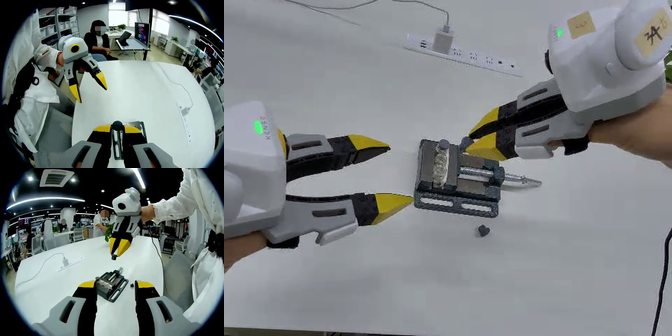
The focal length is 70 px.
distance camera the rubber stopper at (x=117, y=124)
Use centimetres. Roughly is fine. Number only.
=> 12
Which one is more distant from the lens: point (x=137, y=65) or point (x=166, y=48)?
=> point (x=166, y=48)
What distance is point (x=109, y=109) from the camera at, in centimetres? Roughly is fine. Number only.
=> 33
